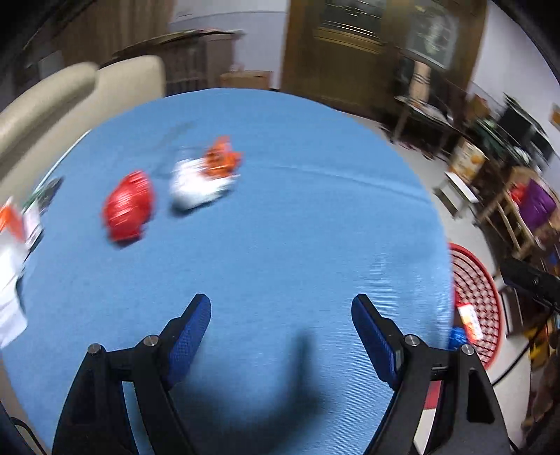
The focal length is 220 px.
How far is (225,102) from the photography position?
44.6 centimetres

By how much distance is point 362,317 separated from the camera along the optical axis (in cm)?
9.5

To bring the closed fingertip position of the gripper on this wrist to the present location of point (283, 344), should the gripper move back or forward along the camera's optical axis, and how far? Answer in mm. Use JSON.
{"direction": "forward", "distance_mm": 23}

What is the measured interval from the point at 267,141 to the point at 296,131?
0.074 m

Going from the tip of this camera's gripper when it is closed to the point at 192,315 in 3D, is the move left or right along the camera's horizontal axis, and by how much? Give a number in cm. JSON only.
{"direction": "left", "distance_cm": 4.0}

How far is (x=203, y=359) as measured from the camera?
0.139 m

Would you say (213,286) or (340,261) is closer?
(213,286)

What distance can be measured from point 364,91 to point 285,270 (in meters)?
2.637

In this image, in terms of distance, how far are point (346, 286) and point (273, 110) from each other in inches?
16.34

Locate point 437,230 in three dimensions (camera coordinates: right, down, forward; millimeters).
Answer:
(226, -14, 246)

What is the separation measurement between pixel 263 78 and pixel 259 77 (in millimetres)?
65

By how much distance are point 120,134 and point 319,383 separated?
0.565m

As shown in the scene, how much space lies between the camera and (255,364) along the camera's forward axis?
0.467 ft

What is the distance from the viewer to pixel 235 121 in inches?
14.66

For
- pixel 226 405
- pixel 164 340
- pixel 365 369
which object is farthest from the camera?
pixel 365 369

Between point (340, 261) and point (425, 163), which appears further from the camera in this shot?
point (425, 163)

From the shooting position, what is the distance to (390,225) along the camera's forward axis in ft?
0.784

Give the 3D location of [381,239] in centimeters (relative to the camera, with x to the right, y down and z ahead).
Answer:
(11.6, -0.1, 22.5)

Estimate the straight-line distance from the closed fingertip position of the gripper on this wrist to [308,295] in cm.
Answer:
5.7

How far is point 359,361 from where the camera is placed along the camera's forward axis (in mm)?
147

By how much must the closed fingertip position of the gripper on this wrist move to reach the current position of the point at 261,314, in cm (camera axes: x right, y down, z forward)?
(-1.3, 2.6, 3.6)

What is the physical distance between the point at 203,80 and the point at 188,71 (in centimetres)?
19.1

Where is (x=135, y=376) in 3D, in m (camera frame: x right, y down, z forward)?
(-0.048, 0.045, 0.048)

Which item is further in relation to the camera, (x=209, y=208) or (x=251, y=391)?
(x=209, y=208)

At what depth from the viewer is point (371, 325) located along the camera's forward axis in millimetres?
84

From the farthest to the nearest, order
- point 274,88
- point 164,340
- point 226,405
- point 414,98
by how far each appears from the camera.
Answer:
point 274,88
point 414,98
point 226,405
point 164,340

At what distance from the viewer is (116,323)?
14.1cm
